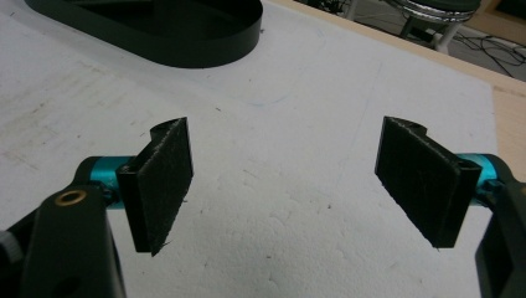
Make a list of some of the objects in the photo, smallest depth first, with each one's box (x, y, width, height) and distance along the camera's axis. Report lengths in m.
black plastic tray: [25, 0, 238, 68], 0.301 m
black cable: [454, 32, 72, 45], 1.787 m

